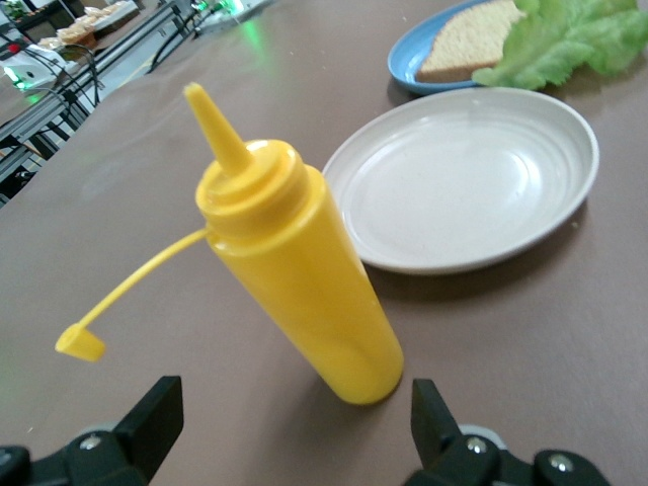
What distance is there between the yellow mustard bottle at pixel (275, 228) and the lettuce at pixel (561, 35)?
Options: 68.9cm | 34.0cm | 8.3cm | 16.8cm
34.0cm
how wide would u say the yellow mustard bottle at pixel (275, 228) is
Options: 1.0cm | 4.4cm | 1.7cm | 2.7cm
4.4cm
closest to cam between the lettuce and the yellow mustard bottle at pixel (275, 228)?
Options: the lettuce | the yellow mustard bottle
the yellow mustard bottle
